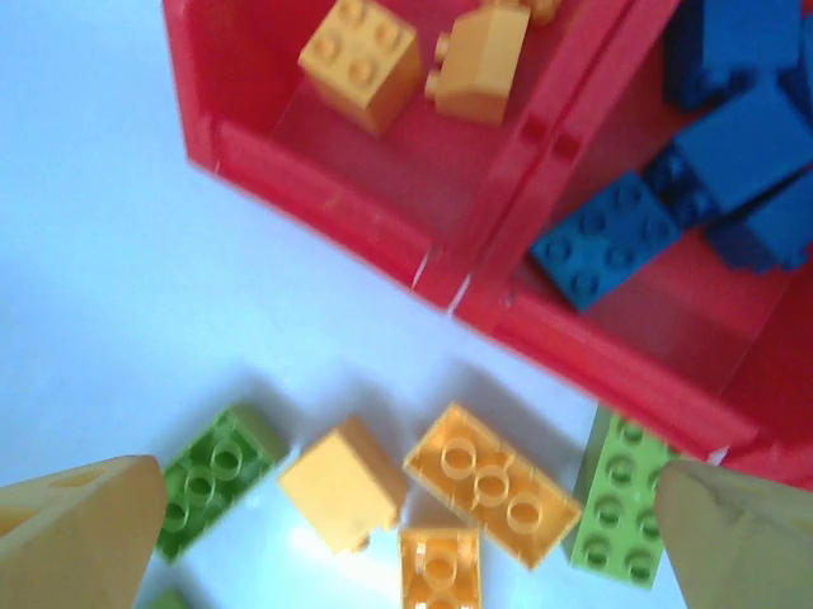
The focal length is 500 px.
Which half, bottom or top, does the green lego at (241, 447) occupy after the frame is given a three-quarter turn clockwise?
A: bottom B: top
A
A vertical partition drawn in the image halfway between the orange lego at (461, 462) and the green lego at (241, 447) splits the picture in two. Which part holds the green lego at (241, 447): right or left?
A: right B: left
B
